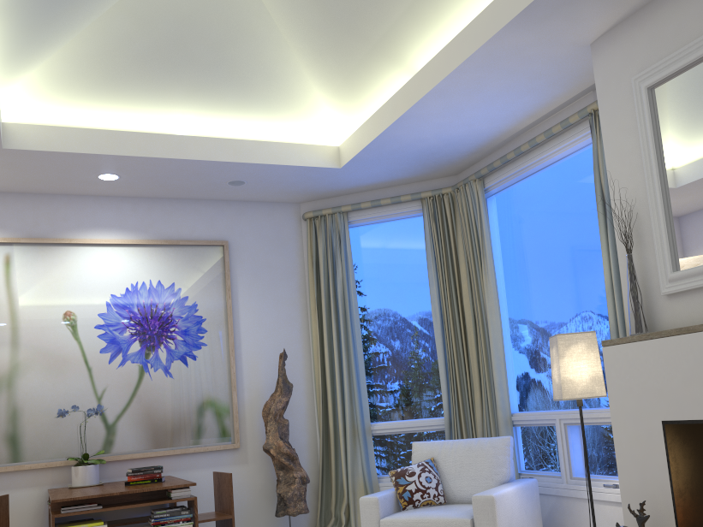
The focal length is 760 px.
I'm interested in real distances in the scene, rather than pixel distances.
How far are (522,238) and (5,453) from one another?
136 inches

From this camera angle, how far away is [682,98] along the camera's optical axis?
2991mm

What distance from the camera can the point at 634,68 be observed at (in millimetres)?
3250

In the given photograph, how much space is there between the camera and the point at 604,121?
3413 mm

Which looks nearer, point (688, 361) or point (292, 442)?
point (688, 361)

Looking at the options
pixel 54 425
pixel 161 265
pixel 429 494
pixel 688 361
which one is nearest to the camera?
pixel 688 361

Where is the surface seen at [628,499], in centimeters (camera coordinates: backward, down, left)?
(-310, 99, -116)

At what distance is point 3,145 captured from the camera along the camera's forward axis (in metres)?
4.26

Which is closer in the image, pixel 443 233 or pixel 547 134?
pixel 547 134

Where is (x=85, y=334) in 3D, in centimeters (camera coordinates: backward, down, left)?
(-499, 47, 173)

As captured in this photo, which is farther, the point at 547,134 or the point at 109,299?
the point at 109,299

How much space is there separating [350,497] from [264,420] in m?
0.80

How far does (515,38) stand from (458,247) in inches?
78.2

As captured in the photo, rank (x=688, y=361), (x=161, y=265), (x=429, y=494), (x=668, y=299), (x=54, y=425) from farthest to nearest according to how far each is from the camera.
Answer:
(x=161, y=265)
(x=54, y=425)
(x=429, y=494)
(x=668, y=299)
(x=688, y=361)

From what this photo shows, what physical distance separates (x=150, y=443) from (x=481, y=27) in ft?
10.9

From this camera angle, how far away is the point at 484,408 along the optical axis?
4.90 metres

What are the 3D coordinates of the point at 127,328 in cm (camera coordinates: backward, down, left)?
(-510, 43, 149)

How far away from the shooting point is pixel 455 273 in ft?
17.2

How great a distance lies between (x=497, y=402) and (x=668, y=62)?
2430 millimetres

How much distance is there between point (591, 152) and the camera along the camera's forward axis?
4.18 m

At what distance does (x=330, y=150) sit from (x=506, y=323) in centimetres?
162

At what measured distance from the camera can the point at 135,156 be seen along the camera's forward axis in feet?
14.8

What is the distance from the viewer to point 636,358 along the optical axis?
10.1ft
